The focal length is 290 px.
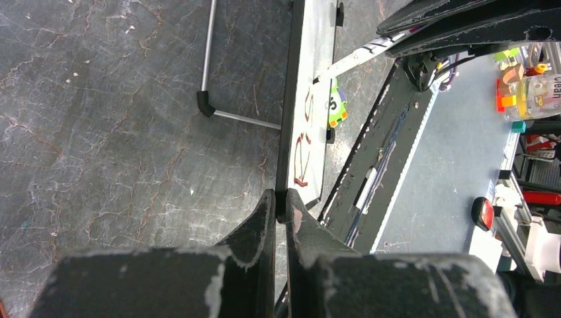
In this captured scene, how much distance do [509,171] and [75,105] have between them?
37.04 inches

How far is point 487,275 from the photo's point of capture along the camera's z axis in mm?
35

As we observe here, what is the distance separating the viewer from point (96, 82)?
0.226 meters

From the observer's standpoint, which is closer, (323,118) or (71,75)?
(71,75)

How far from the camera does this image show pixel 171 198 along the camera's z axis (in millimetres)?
261

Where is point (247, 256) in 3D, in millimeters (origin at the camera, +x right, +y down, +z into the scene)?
(-9, 23, 69)

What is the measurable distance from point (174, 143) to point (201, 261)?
248mm

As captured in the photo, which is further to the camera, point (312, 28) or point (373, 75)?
point (373, 75)

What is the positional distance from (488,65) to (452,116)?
254 millimetres

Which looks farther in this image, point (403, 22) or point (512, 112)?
point (512, 112)

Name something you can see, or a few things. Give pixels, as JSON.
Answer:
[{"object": "whiteboard", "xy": [315, 53]}]

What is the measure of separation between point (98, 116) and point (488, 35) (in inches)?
10.75

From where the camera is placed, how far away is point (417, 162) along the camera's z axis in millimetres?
515

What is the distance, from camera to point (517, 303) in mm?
853

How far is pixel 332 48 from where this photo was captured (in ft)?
1.040

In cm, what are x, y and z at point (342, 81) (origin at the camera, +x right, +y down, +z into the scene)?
(8.0, -10.9, 39.8)

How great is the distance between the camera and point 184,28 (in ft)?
0.879

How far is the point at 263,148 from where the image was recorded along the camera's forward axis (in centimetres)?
32.1
